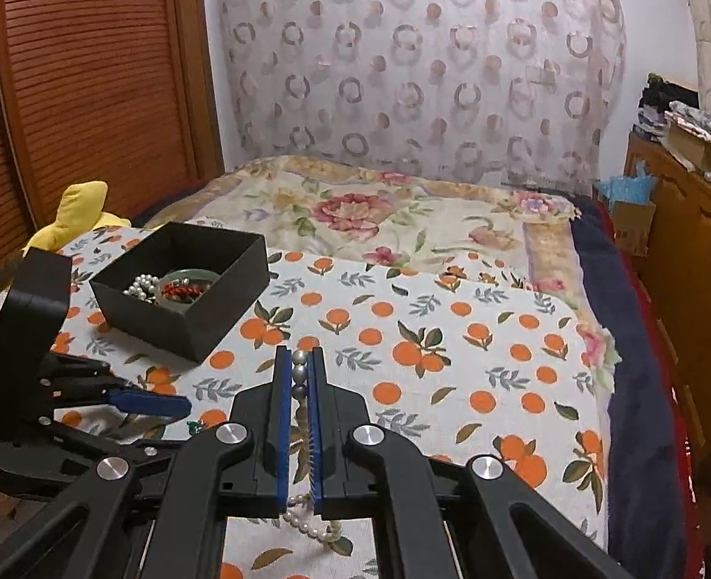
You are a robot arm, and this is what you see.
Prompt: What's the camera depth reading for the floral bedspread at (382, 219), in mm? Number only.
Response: 1148

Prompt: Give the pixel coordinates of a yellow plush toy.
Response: (79, 213)

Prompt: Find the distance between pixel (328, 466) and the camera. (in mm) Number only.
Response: 73

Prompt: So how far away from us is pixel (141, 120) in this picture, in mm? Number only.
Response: 1027

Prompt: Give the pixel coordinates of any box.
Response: (184, 287)

